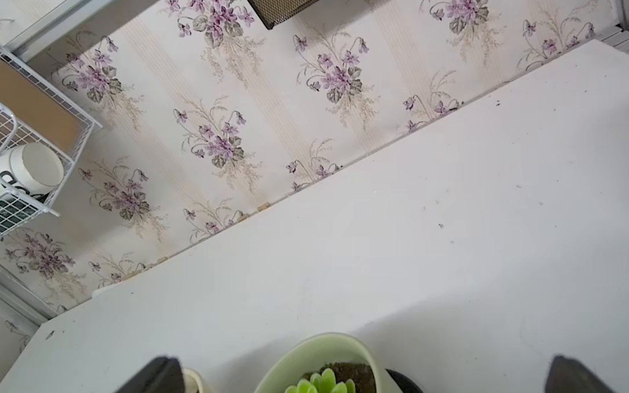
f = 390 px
Is the gap between the camera and pixel (x=391, y=33) smaller than 100 centimeters? Return JSON.
=> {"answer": true}
How far does the camera sit from pixel (x=297, y=288), in cm? Return JSON.
=> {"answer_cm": 49.7}
Pixel (x=229, y=59) — depth, in cm? Return JSON.
=> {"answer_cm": 61.9}
From where this photo was taken, how far away is pixel (x=144, y=165), in cm? Return JSON.
=> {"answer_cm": 72.8}
How far is pixel (x=459, y=216) from where the picture was taken, in cm? Return JSON.
=> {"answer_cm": 42.4}
Depth estimate for pixel (x=625, y=298), please. Give it in cm. Return JSON.
=> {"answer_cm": 27.4}
